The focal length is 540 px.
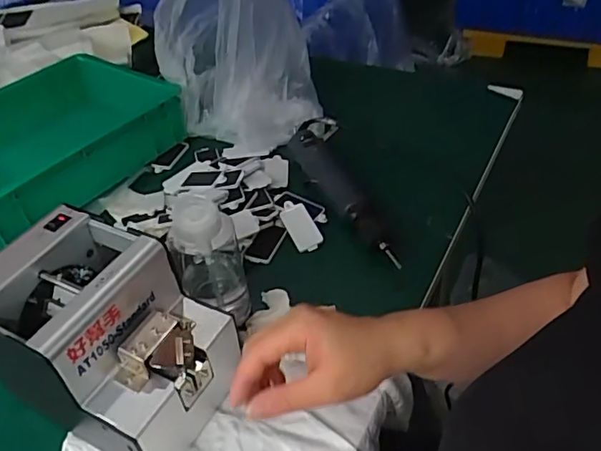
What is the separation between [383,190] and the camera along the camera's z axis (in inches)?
37.95

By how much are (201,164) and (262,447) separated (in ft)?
1.303

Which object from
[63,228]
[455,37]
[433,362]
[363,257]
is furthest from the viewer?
[455,37]

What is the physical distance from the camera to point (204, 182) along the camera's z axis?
68.5 cm

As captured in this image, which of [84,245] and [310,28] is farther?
[310,28]

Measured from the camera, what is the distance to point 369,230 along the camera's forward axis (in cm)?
63.8

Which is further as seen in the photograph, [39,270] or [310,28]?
[310,28]

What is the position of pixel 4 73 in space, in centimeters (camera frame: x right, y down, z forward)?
(-49.2, -25.3, 90.5)

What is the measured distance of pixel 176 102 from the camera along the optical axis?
29.49 inches

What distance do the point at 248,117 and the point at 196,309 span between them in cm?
37.2

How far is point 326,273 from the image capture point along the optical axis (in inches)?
26.09

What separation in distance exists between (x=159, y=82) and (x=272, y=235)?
0.309 metres

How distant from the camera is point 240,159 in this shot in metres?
0.729

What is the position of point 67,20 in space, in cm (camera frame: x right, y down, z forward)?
(-45.9, -40.4, 107.2)

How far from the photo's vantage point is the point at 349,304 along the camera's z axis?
0.716m

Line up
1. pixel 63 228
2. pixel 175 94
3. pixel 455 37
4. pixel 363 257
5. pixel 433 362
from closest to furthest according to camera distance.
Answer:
pixel 433 362
pixel 63 228
pixel 363 257
pixel 175 94
pixel 455 37

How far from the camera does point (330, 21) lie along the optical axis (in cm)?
116.5

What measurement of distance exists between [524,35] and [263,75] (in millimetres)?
1951

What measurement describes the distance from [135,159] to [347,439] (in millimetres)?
466

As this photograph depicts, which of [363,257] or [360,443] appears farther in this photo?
[363,257]

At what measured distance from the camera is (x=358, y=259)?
2.189 feet

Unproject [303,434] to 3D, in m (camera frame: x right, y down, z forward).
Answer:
(0.002, 0.175, 0.458)

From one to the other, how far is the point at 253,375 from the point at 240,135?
17.17 inches
